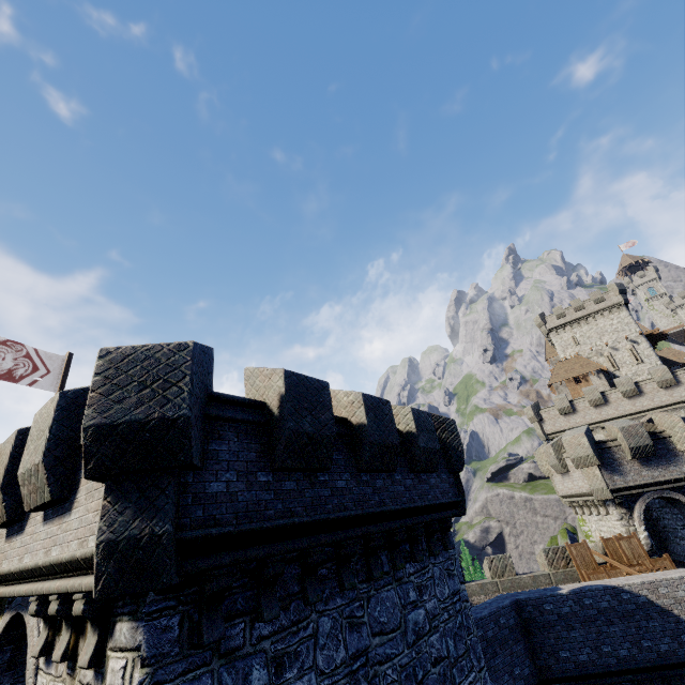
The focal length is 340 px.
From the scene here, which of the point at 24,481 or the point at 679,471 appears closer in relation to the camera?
the point at 24,481

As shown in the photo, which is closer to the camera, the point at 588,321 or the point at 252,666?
the point at 252,666

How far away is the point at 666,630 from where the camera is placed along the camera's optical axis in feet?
43.5

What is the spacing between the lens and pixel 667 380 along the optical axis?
33188 millimetres

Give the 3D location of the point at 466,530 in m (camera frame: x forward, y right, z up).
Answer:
(76.25, 27.52, -41.82)

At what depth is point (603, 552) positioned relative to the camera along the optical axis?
18.1 metres

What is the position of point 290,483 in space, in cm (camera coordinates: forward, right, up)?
(627, -95, -257)

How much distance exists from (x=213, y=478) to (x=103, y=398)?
75.3 inches

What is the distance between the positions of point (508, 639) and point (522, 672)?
1075 mm

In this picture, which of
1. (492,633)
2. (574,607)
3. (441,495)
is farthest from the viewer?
(574,607)

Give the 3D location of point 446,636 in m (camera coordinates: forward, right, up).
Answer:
(8.80, 2.68, -7.55)

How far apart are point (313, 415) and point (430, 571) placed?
6.32m

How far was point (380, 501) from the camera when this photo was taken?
8117 mm

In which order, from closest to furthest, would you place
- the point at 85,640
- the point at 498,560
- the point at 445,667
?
1. the point at 85,640
2. the point at 445,667
3. the point at 498,560

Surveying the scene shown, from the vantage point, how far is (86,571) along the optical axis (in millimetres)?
4688

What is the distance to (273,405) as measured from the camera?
6.46 metres

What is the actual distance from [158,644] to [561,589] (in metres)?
16.9

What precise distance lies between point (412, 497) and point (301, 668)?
467 centimetres

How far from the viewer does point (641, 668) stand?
42.4 feet

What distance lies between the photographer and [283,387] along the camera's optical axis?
643 cm

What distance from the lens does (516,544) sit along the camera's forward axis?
7119cm

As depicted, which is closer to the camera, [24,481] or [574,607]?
[24,481]

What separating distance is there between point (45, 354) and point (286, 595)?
12.0 meters
